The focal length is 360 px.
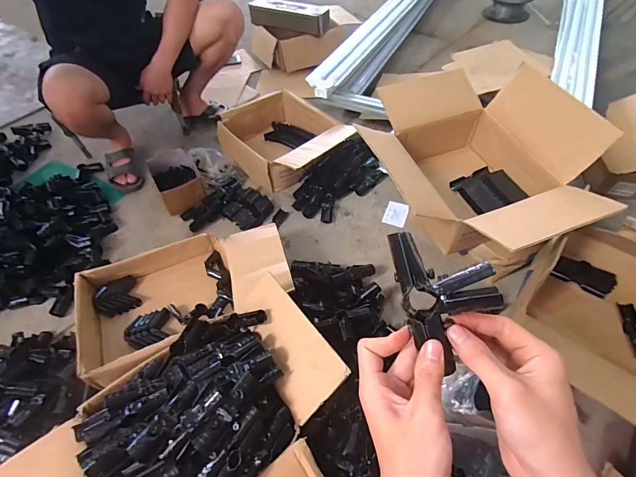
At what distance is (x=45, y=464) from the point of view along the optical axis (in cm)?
58.6

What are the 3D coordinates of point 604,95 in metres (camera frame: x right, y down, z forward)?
(1.153, -0.577, 1.456)

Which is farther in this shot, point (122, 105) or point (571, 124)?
point (122, 105)

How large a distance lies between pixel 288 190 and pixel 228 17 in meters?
0.602

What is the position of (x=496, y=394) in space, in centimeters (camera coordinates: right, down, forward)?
(13.6, 12.0, 27.7)

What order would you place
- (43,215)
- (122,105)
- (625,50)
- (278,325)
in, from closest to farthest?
(278,325)
(43,215)
(122,105)
(625,50)

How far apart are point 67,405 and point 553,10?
272.2cm

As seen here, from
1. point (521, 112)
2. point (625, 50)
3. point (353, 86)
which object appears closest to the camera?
point (521, 112)

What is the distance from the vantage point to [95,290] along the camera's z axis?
2.877ft

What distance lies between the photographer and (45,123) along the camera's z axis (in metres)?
1.462

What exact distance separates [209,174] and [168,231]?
23.5 centimetres

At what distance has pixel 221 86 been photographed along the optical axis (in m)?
1.514

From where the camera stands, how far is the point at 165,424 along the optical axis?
564 mm

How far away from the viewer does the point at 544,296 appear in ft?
2.783

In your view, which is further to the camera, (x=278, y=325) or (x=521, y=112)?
(x=521, y=112)

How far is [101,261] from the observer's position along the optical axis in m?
1.044

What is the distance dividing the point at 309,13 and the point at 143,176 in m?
0.992

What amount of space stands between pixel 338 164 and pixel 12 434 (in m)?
0.989

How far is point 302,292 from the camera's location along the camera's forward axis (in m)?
0.917

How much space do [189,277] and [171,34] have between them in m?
0.788

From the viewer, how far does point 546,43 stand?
1.616m

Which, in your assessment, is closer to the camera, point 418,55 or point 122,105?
point 122,105

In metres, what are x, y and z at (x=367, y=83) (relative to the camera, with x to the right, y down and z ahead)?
(0.199, -0.626, 1.459)
